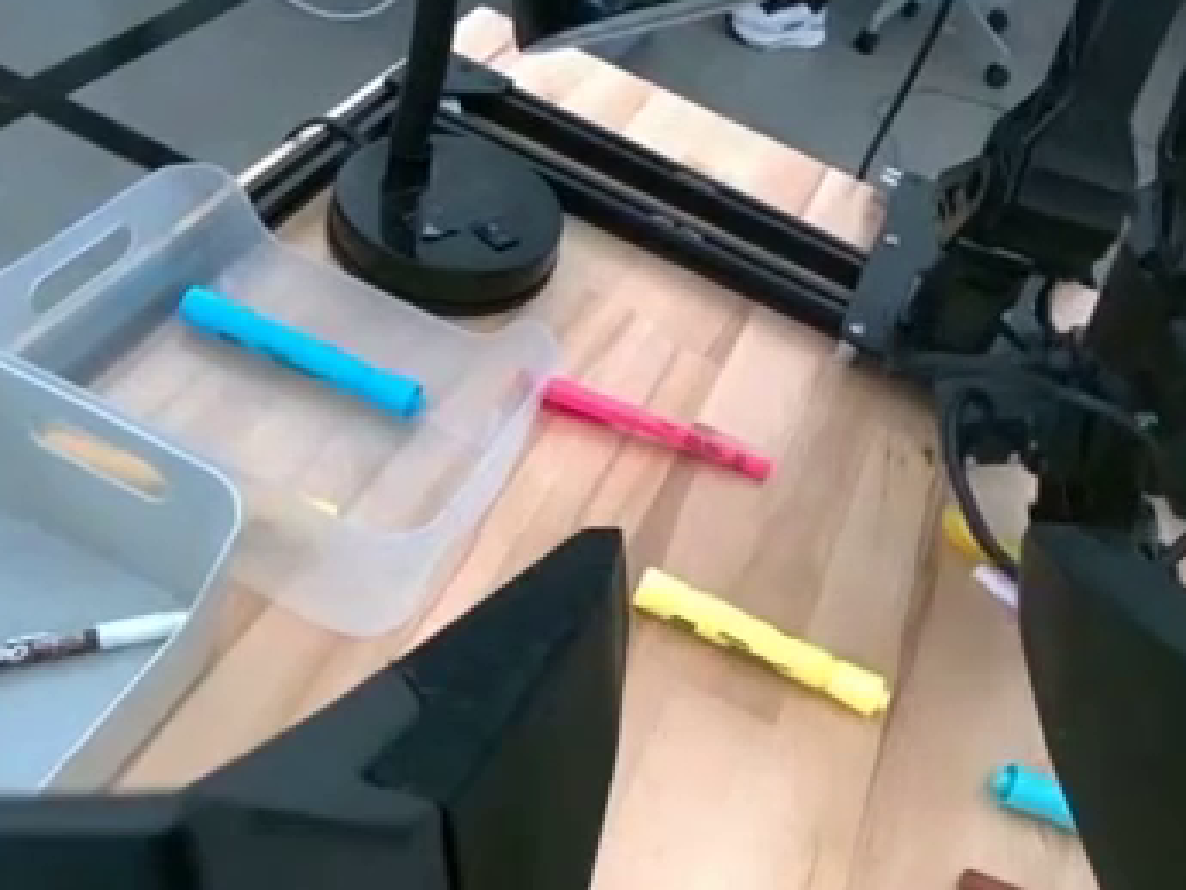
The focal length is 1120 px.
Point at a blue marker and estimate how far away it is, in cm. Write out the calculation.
Pixel: (214, 314)
Edges: (180, 299), (420, 404)
Size in pixels = √((420 − 180)² + (404 − 299)²) = 262 px
True size ≈ 12.1 cm
Depth = focal length × true size ÷ size in pixels = 1120 × 12.1 ÷ 262 = 51.7 cm
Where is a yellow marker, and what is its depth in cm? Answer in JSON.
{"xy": [665, 599], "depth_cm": 49.2}
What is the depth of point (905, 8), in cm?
316.9
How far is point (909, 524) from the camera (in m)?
0.591
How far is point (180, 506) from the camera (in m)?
0.399
